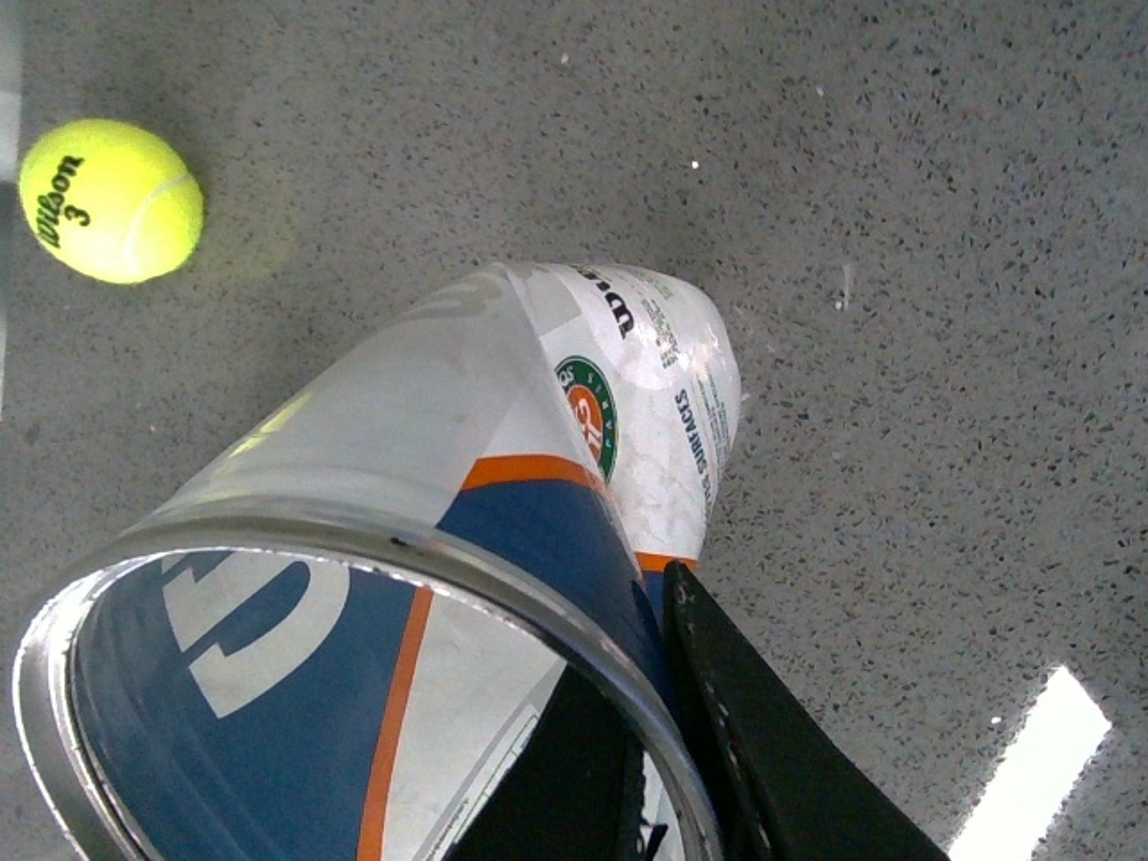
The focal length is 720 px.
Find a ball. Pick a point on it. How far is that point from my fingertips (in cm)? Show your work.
Where the fingertips would meet: at (635, 592), depth ≈ 10.2 cm
Ball: at (110, 198), depth ≈ 29.4 cm
Ahead = object depth - fingertip depth = 29.4 - 10.2 = 19.2 cm
Right of the fingertips ≈ -20.1 cm
Down from the fingertips ≈ -12.2 cm
Total distance = √(ahead² + right² + down²) = √(19.2² + (-20.1)² + (-12.2)²) = 30.4 cm
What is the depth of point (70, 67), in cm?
35.4
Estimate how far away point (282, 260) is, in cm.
33.7
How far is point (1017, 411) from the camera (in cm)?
24.9
